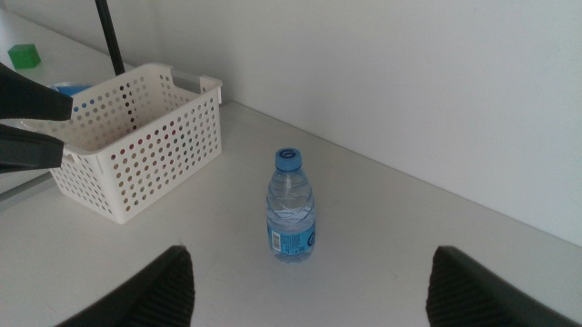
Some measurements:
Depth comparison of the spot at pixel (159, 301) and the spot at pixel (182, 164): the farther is the spot at pixel (182, 164).
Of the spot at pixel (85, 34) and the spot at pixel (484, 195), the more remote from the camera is the spot at pixel (85, 34).
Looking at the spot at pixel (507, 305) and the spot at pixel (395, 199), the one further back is the spot at pixel (395, 199).
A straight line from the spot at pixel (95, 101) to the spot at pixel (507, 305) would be 74.4 cm long.
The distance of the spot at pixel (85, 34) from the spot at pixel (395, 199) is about 104.5 cm.
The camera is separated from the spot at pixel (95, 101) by 71.2 cm.
